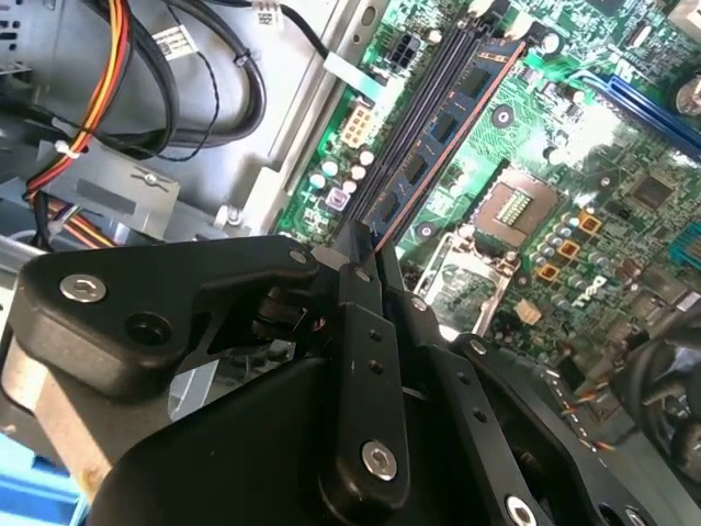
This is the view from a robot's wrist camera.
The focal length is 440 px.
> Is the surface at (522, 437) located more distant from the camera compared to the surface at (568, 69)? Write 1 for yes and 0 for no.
0
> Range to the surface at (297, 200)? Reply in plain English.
24.9 cm or so.
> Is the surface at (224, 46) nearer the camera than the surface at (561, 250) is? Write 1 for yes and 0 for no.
1
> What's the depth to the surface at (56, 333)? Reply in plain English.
Estimated at 6.3 cm.
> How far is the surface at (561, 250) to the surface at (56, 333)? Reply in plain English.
That's roughly 26.3 cm.
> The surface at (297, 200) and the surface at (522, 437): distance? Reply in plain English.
Looks like 18.4 cm.
